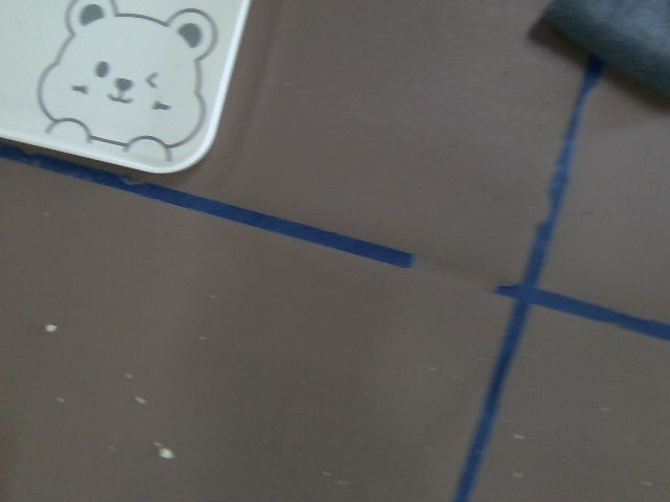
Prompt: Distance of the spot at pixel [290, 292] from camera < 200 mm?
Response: no

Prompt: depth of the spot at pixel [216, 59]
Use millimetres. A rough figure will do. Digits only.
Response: 323

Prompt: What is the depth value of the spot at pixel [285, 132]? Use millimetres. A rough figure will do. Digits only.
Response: 316

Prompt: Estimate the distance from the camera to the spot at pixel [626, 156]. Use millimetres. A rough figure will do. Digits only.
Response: 298

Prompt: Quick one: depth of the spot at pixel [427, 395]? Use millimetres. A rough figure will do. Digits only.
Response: 305

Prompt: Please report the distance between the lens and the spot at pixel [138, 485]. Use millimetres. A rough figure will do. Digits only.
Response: 317

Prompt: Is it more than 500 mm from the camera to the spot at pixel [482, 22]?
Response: no

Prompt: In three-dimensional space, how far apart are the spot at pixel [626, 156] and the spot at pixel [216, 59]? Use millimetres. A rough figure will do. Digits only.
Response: 270

